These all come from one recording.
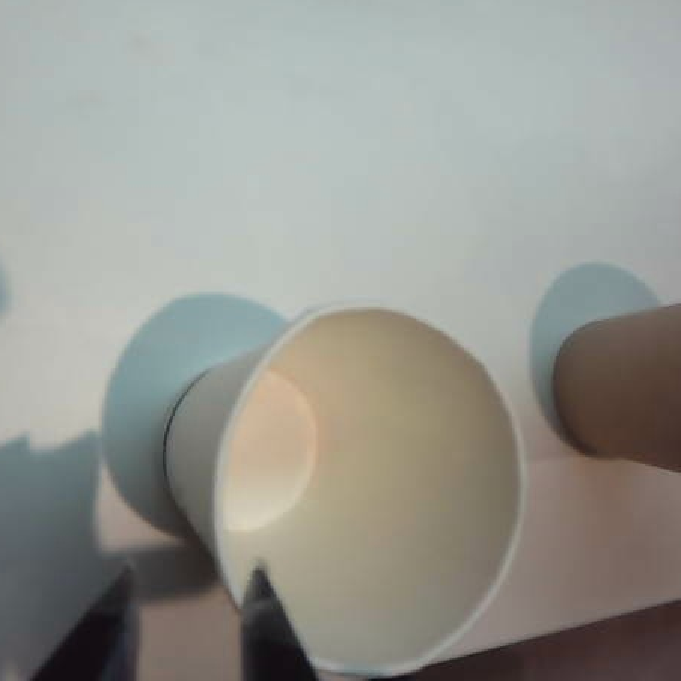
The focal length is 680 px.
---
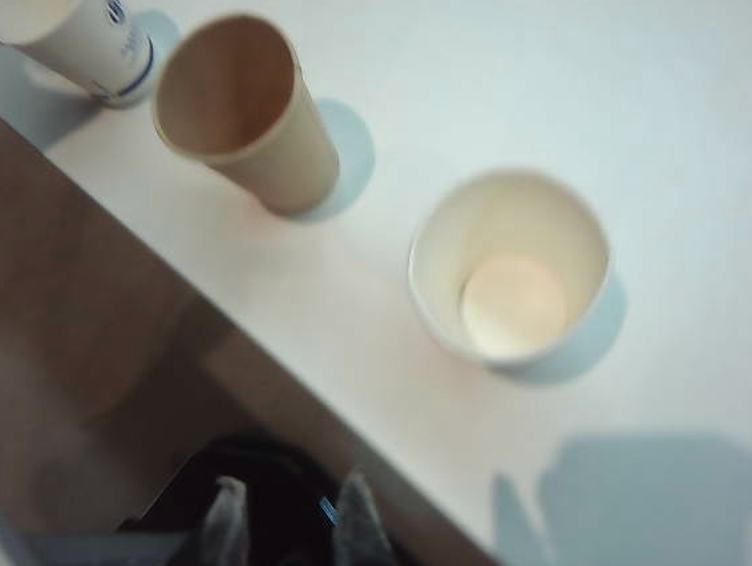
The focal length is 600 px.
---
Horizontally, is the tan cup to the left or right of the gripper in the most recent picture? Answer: Left
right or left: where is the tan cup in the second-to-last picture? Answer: Right
